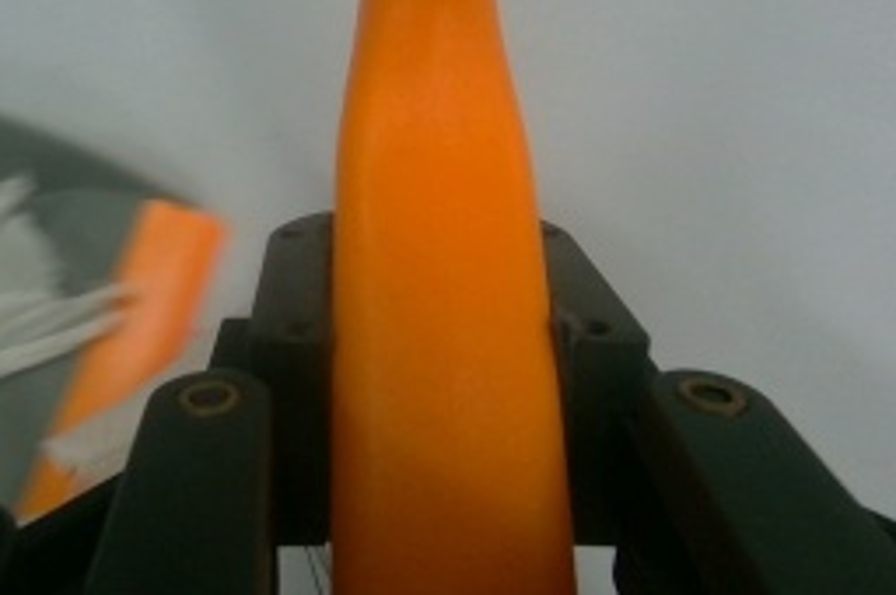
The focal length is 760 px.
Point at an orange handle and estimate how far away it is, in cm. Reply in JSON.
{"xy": [453, 533], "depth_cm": 7.0}
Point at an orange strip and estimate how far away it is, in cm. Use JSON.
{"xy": [173, 246], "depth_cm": 15.7}
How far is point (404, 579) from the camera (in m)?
0.068
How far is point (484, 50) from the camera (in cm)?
9.3
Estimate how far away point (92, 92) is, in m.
0.177
